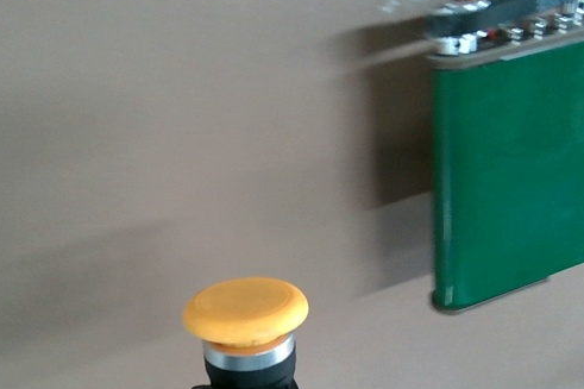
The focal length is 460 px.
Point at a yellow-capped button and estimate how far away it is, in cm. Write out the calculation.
Location: (239, 313)
Endpoints: (184, 312), (307, 312)
Span in pixels = 307 - 184 = 123 px
Actual span ≈ 3.8 cm
Depth = focal length · actual span / span in pixels = 460 · 3.8 / 123 = 14.2 cm
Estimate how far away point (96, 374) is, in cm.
31.3
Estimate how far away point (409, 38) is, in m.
0.28
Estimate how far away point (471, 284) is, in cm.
28.8
